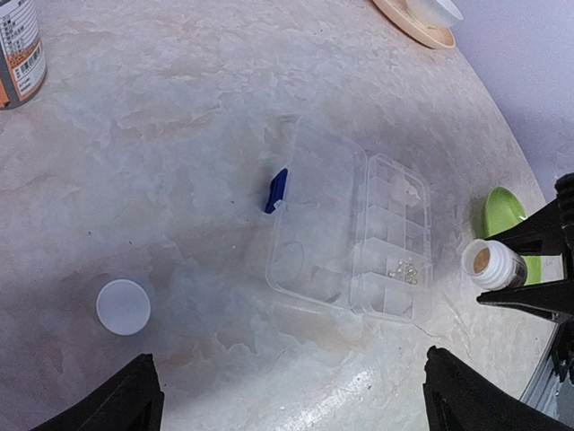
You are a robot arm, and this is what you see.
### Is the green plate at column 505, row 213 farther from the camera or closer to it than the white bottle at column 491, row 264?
farther

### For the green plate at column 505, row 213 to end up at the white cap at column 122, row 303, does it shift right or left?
left

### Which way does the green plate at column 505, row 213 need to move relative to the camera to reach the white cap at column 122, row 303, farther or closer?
closer

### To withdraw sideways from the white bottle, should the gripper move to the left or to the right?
left

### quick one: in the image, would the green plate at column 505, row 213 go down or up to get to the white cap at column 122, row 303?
down

